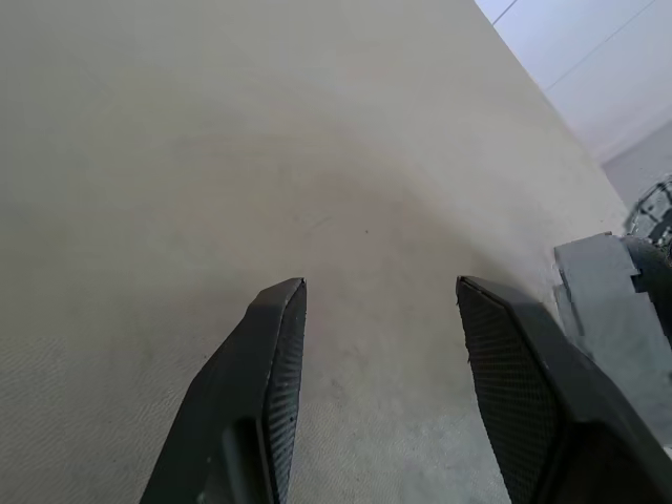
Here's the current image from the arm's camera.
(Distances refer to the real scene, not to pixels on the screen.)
Measure the straight-line distance from the point at x=189, y=256 to the point at x=154, y=228.
~1.3 cm

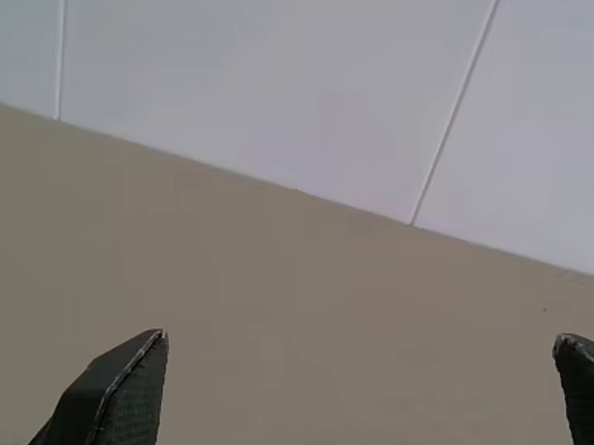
Measure the straight-line distance from the point at x=582, y=422 to the point at x=146, y=439.
~6.8 cm

